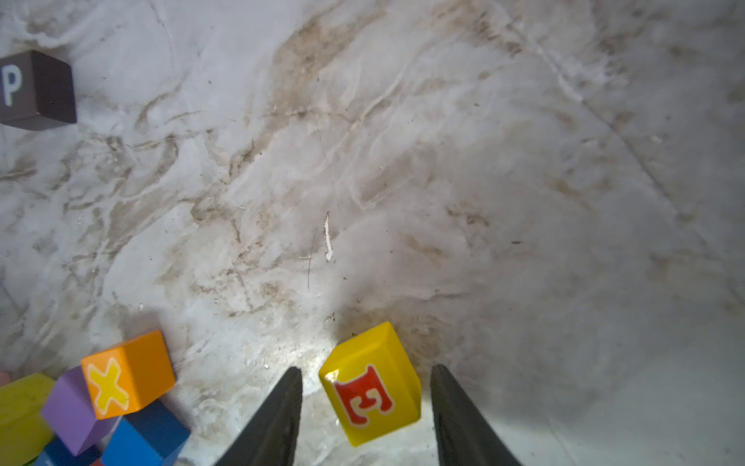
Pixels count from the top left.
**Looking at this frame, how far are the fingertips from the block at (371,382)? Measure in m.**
Approx. 0.007 m.

